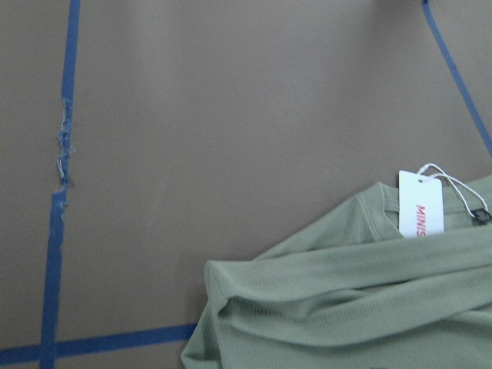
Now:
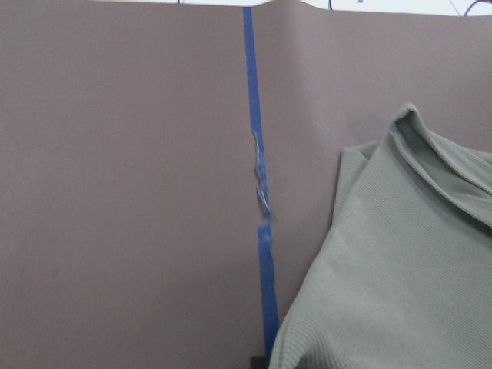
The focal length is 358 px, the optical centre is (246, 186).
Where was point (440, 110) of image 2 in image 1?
out of view
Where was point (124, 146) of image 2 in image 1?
out of view
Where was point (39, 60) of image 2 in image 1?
out of view
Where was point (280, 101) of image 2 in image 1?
out of view
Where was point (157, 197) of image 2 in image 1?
out of view
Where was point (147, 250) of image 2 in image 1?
out of view
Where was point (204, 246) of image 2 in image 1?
[6, 73]
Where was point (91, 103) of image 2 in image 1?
out of view
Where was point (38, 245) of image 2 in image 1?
out of view
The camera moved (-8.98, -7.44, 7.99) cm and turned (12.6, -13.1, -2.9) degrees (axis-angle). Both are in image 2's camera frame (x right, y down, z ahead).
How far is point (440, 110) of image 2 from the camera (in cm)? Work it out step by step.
In image 1: out of view, so can't triangulate
Depth ≈ 35.2 cm
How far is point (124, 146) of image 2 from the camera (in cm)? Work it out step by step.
In image 1: out of view, so can't triangulate
Depth ≈ 31.4 cm
